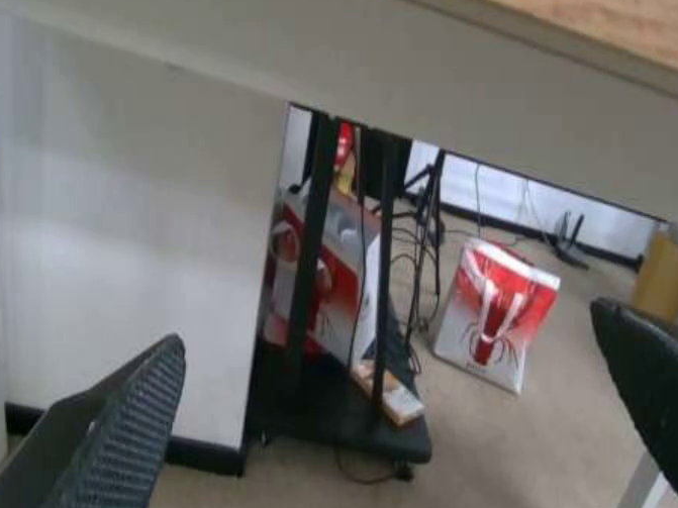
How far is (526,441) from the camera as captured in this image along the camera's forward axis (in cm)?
130.5

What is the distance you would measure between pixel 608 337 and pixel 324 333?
3.475 feet

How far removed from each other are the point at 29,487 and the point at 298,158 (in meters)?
1.229

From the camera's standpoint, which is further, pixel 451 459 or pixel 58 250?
pixel 451 459

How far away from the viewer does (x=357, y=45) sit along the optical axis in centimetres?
21.0

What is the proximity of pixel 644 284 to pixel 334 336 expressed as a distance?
1509 mm

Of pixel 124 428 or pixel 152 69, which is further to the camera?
pixel 152 69

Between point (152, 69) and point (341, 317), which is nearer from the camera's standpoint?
point (152, 69)

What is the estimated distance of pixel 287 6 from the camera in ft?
0.670

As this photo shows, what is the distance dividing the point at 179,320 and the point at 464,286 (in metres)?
0.890

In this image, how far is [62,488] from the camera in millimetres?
71

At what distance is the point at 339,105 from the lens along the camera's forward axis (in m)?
0.221

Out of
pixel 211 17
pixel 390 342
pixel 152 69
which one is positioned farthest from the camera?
pixel 390 342

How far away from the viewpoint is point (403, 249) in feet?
7.084

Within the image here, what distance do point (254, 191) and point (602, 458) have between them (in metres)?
1.150

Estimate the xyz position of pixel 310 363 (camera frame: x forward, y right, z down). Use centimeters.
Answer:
(118.2, -6.8, 20.1)

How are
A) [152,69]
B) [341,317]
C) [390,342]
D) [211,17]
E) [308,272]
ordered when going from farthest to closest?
[390,342] → [341,317] → [308,272] → [152,69] → [211,17]

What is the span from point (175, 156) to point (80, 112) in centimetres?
14.5

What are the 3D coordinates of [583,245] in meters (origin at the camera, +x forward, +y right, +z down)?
(3.086, 1.554, -0.035)

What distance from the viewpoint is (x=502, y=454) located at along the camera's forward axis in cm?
122.9

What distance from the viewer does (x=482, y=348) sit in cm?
145.6

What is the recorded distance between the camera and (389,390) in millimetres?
1134

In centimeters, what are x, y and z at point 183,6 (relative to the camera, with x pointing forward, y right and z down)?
(20.7, -6.4, -7.7)
